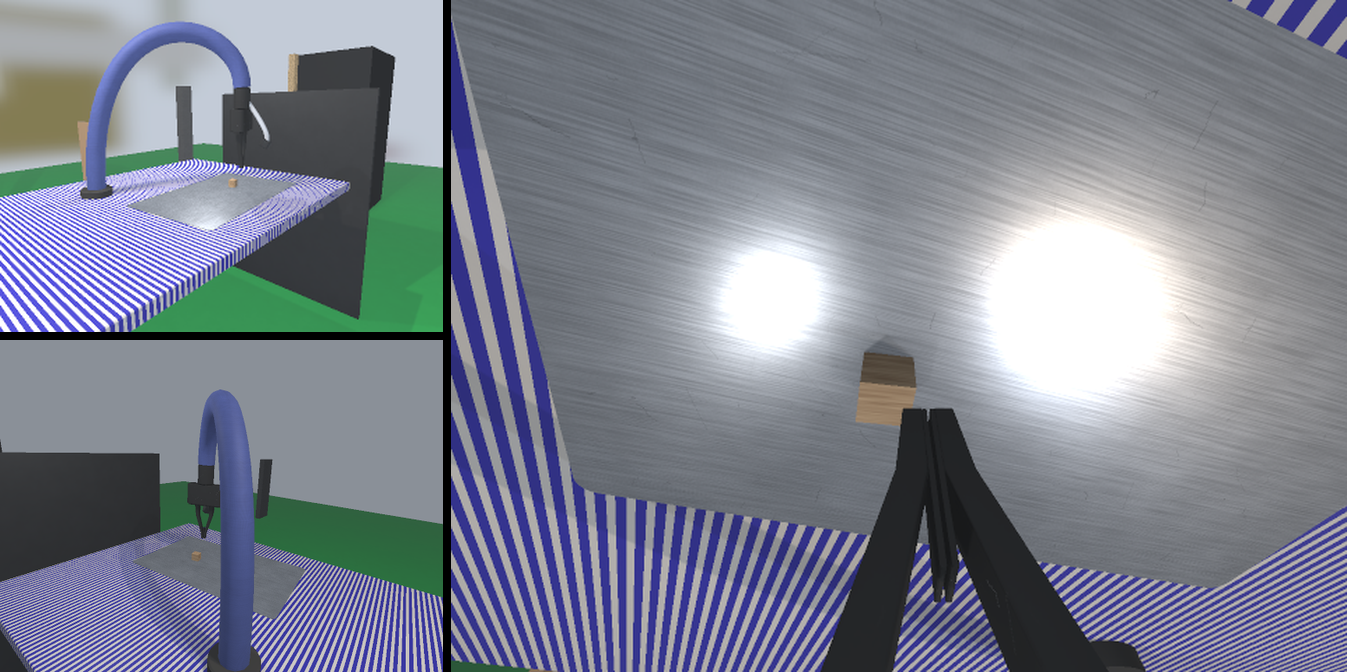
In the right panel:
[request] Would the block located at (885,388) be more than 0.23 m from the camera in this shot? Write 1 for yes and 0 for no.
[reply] 0
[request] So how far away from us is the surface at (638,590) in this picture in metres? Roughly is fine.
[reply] 0.26
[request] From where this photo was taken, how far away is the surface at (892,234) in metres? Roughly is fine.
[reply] 0.13
